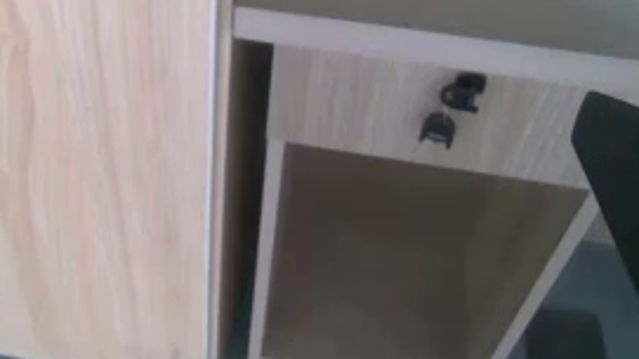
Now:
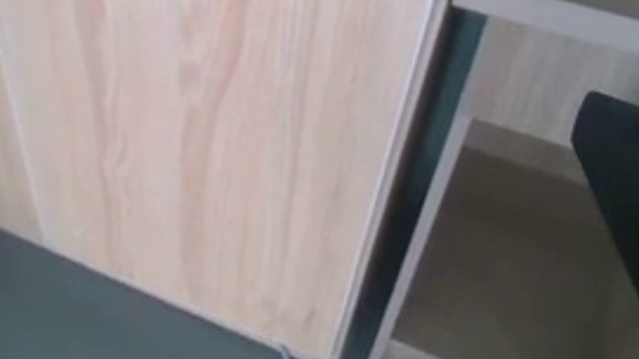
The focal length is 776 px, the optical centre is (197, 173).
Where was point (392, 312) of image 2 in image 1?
[257, 334]
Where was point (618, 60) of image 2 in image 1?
[407, 71]
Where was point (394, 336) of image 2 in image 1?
[265, 355]
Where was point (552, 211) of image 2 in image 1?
[398, 194]
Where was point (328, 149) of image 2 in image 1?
[150, 194]
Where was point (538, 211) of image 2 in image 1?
[385, 197]
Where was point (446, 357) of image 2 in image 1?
out of view
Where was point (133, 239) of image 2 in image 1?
out of view
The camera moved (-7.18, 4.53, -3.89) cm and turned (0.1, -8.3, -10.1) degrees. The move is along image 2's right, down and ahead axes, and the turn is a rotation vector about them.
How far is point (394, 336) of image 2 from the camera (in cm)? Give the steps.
Same point in image 1: (265, 355)
Lens distortion: small
With the camera's turn undone = (265, 355) rotated by (-0.1, 8.3, 10.1) degrees = (346, 379)
Parallax in x = 346 - 394 = -48 px
Pixels from centre = 346 - 197 = 149 px
Depth = (focal length * move right - pixels from centre * move ahead) / parallax = (776 * (-7.18) - 149 * (-3.89)) / (-48) = (-5571.68 - (-579.61)) / (-48) = -4992.07 / (-48) = 104.0 cm
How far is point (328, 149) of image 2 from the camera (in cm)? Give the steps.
Same point in image 1: (150, 194)
Lens distortion: small
With the camera's turn undone = (150, 194) rotated by (-0.1, 8.3, 10.1) degrees = (259, 197)
Parallax in x = 259 - 328 = -69 px
Pixels from centre = 259 - 197 = 62 px
Depth = (focal length * move right - pixels from centre * move ahead) / parallax = (776 * (-7.18) - 62 * (-3.89)) / (-69) = (-5571.68 - (-241.18)) / (-69) = -5330.5 / (-69) = 77.3 cm
